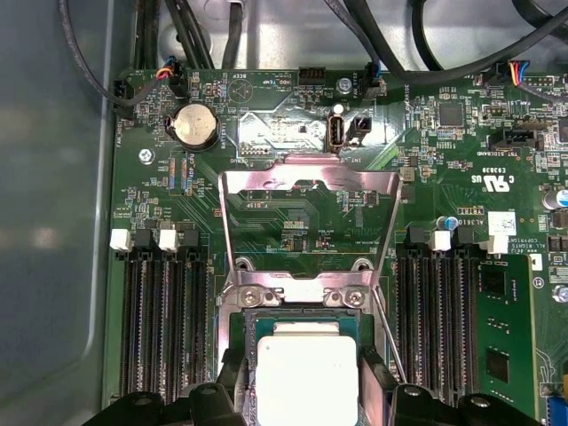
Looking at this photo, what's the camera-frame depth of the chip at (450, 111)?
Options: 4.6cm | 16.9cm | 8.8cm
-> 16.9cm
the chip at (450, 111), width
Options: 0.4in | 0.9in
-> 0.4in
